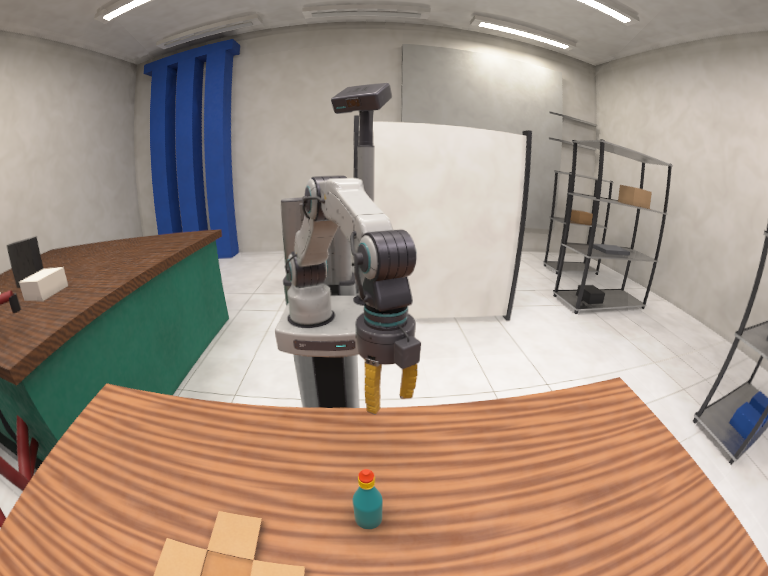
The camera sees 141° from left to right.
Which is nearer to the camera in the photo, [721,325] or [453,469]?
[453,469]

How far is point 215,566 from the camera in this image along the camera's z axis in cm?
35.5

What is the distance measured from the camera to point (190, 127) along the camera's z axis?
13.240 ft

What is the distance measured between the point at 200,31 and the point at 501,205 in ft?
17.024

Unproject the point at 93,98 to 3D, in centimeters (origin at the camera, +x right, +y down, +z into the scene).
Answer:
(-483.1, -315.1, 283.1)

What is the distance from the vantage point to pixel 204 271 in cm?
241.0

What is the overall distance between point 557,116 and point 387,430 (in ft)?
19.708

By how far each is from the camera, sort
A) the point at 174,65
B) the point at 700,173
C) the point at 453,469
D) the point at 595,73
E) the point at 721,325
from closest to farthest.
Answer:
the point at 453,469 → the point at 721,325 → the point at 700,173 → the point at 174,65 → the point at 595,73

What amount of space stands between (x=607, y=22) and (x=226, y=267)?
703.2 centimetres

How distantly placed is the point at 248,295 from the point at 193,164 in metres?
2.820

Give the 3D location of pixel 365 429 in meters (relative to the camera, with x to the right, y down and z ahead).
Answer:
(-0.049, 0.373, 0.761)

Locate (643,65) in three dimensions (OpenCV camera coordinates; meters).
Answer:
(4.372, -3.749, 2.942)

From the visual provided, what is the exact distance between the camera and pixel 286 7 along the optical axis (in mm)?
3147

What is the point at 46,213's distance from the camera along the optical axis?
7.970 ft

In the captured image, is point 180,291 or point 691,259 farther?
point 691,259

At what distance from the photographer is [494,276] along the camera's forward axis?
110.68 inches

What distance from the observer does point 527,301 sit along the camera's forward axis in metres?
3.420

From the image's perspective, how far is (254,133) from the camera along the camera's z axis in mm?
4511

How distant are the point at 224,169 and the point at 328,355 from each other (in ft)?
15.756

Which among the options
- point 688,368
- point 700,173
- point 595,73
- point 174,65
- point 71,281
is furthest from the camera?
point 595,73

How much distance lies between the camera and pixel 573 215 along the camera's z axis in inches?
168.92

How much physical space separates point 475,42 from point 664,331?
17.384 feet

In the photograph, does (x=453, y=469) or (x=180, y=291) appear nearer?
(x=453, y=469)
